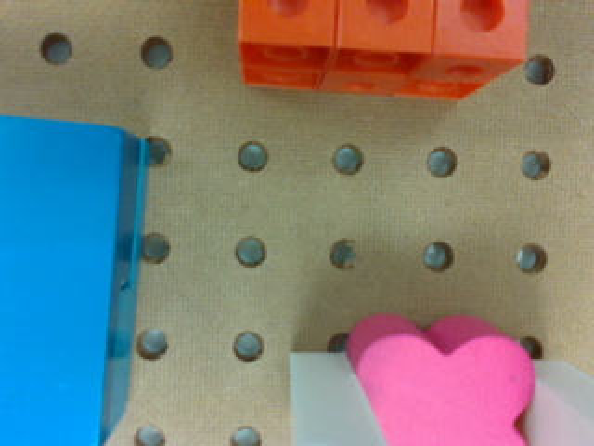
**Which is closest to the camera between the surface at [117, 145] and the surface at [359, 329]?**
The surface at [117, 145]

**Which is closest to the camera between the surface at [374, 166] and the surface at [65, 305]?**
The surface at [65, 305]

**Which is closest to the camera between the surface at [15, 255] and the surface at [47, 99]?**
The surface at [15, 255]

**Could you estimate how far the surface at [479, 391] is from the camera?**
5.0 in

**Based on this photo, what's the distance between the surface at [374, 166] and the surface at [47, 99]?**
3.3 in

